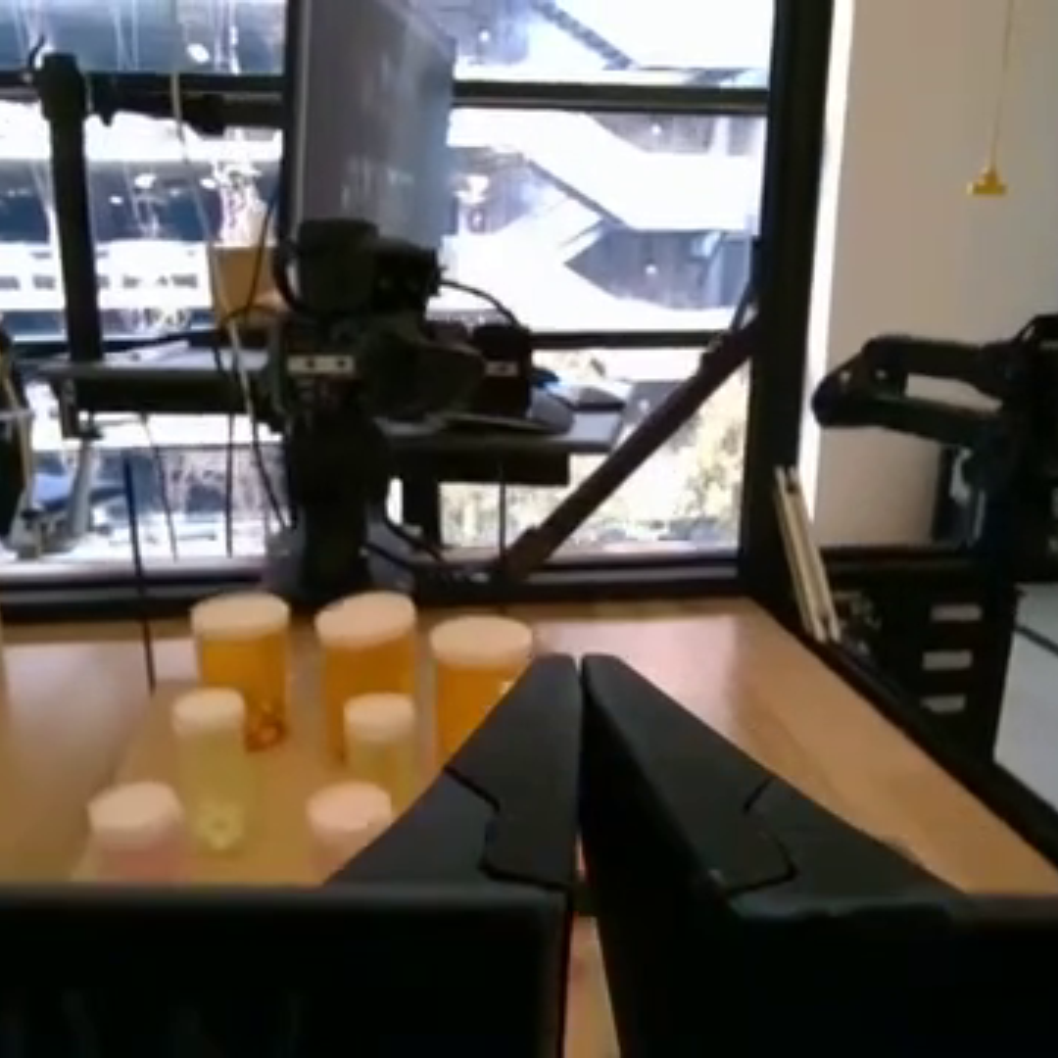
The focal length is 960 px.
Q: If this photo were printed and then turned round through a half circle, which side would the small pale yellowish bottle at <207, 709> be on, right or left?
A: right
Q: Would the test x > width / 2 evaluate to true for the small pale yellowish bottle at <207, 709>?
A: no
